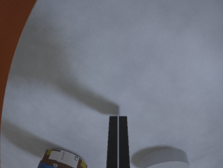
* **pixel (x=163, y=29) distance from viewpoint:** 0.091 m.
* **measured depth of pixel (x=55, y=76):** 0.121 m.
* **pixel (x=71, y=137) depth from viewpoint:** 0.164 m.
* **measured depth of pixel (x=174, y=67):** 0.104 m.
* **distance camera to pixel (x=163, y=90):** 0.116 m.
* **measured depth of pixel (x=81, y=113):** 0.140 m.
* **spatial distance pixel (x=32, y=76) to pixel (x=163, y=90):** 0.120 m.
